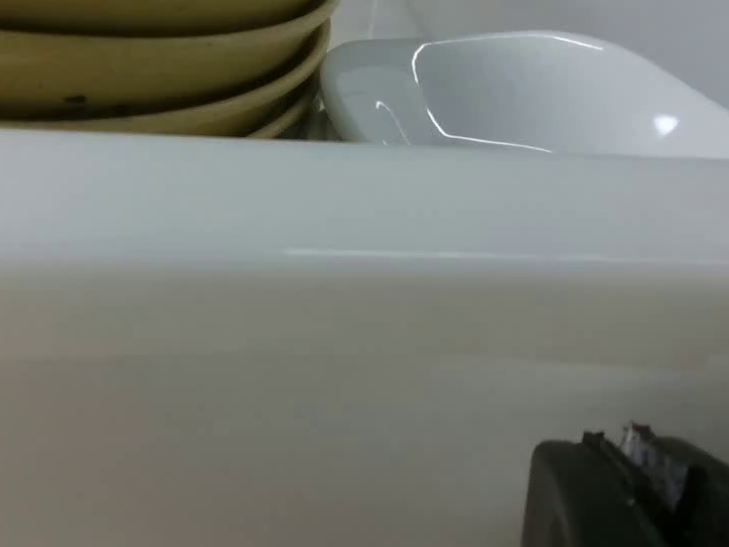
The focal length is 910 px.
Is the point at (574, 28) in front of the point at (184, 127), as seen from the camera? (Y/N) N.
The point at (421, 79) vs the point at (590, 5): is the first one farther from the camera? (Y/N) N.
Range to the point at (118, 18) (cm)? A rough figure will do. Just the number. 20
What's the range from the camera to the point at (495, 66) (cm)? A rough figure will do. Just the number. 30
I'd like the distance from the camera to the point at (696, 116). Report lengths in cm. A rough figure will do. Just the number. 29
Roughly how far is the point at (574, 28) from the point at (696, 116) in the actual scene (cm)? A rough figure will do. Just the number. 14
